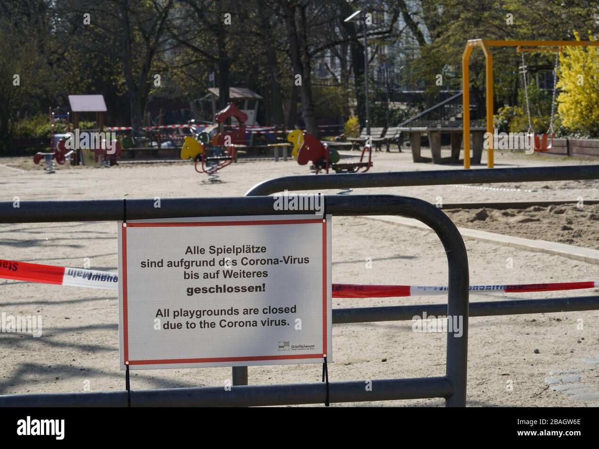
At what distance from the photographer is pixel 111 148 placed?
26979mm

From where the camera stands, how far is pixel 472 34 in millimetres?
28662

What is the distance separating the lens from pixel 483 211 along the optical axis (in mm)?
10510

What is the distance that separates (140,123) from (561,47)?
83.9 feet

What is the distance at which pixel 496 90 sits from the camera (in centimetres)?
3473

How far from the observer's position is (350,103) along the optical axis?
55534mm

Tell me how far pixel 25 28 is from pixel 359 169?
3073 centimetres

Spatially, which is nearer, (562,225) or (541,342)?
(541,342)

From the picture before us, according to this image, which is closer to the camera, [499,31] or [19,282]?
[19,282]

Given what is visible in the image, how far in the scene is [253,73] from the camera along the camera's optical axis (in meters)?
50.4

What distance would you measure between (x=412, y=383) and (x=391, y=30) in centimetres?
3903

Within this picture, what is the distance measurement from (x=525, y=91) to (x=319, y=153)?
737cm

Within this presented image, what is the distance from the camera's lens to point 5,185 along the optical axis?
60.2 feet

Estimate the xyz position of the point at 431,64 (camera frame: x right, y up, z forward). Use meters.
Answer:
(5.89, 7.18, 36.60)

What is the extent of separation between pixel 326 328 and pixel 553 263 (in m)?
5.08

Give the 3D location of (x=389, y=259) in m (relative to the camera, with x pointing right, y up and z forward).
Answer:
(0.89, -0.35, 8.12)

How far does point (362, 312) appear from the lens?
3461 mm

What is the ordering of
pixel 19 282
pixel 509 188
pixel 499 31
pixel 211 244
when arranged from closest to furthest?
pixel 211 244
pixel 19 282
pixel 509 188
pixel 499 31

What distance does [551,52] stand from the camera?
84.0 feet

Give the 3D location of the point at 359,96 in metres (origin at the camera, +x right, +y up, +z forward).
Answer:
(3.18, 6.79, 43.53)

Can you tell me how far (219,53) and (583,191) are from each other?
30435mm

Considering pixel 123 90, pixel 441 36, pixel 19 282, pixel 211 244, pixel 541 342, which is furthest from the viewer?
pixel 123 90

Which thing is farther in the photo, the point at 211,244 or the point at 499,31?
the point at 499,31
